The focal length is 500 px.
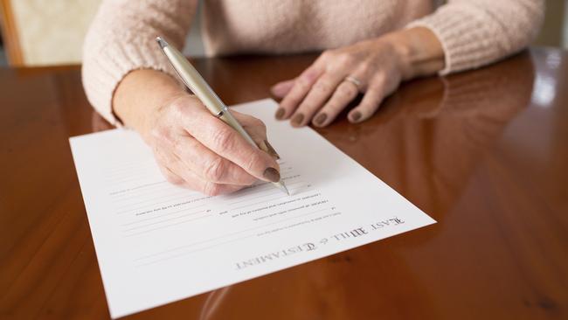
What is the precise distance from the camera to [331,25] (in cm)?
94

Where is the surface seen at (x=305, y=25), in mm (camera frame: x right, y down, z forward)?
(40, -250, 936)

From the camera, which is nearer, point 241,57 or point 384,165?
point 384,165

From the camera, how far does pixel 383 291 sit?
350mm

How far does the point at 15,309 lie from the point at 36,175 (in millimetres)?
232

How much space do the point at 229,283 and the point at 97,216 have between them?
6.6 inches

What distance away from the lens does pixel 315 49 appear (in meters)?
0.98

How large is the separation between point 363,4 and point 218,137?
0.57 meters

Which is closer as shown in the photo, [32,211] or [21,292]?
[21,292]

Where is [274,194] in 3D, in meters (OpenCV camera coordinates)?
(-0.01, 0.03, 0.48)

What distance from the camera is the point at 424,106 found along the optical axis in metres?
0.68

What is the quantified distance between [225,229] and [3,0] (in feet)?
3.45

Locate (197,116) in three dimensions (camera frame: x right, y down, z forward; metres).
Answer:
(-0.08, -0.04, 0.48)

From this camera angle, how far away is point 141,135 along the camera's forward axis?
0.60m

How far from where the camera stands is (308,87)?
27.4 inches

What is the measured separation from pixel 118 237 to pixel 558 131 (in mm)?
503

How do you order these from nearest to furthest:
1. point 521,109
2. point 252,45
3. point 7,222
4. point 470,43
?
point 7,222 < point 521,109 < point 470,43 < point 252,45

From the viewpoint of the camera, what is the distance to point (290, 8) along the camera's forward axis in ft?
2.92

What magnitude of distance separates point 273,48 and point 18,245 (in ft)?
2.08

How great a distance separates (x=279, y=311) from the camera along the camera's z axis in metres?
0.34

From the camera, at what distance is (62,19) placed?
4.05 ft

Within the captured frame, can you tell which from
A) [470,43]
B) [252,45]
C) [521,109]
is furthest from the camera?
[252,45]

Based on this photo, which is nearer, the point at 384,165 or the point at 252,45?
the point at 384,165
